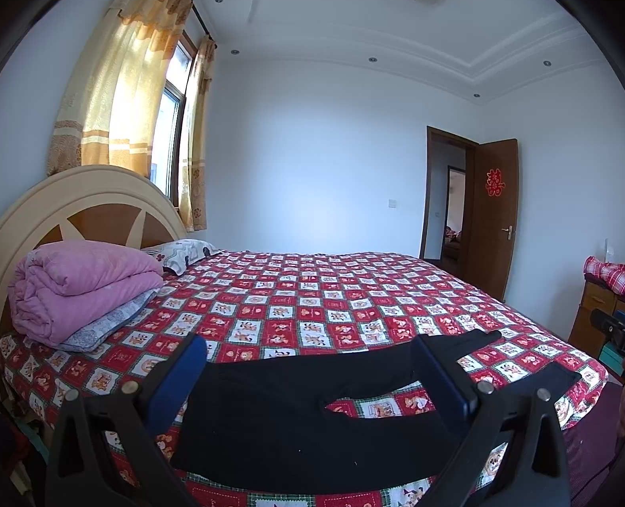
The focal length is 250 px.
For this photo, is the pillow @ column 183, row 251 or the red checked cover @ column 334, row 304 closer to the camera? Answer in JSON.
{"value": "red checked cover"}
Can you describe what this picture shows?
A pair of black trousers lies spread on a bed with a red patterned cover, between two dark gripper arms, in a bedroom with a curtained window and an open door.
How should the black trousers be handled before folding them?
Lay flat and smooth out wrinkles
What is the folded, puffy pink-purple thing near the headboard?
A folded quilt
